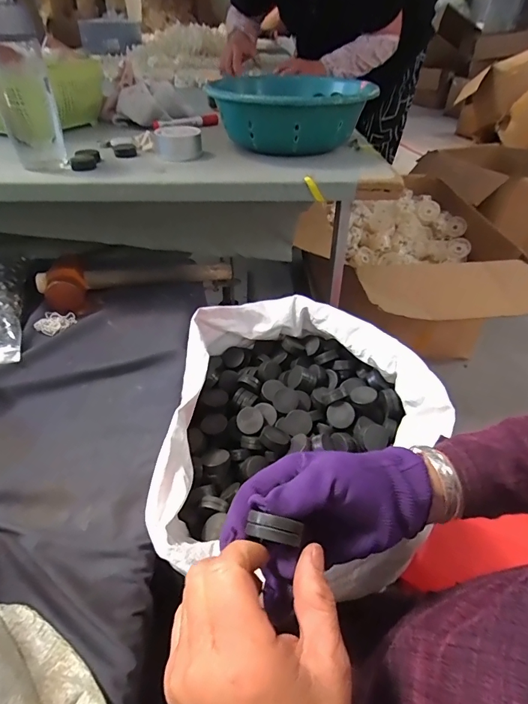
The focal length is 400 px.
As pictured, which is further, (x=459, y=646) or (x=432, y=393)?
(x=432, y=393)

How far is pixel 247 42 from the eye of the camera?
1202mm

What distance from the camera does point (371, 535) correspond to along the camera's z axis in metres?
0.273

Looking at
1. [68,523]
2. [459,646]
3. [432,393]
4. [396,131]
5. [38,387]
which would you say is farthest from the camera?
[396,131]

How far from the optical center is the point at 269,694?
0.546ft

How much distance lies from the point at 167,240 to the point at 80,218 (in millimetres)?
147

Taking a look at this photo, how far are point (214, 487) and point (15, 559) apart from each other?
0.186 m

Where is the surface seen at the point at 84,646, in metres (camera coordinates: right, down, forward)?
(-0.131, 0.216, 0.291)

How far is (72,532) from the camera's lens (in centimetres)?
35.2

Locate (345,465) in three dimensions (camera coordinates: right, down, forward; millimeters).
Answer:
(56, 77, 270)

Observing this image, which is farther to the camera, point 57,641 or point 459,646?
point 57,641

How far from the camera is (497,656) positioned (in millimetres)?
176

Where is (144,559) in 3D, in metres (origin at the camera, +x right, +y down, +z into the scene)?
(-0.102, 0.178, 0.341)

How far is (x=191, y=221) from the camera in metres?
0.717

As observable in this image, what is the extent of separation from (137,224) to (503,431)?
640 millimetres

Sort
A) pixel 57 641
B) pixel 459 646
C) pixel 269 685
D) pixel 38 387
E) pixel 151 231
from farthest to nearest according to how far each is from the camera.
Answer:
1. pixel 151 231
2. pixel 38 387
3. pixel 57 641
4. pixel 459 646
5. pixel 269 685

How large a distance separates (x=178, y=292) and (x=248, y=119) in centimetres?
27.3

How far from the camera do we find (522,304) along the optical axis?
0.878 metres

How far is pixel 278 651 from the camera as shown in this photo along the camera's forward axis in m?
0.177

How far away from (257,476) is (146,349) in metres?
0.320

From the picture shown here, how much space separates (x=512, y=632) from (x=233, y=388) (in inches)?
15.24

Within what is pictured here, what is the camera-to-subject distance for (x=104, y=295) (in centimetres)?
63.0

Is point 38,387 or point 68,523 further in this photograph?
point 38,387
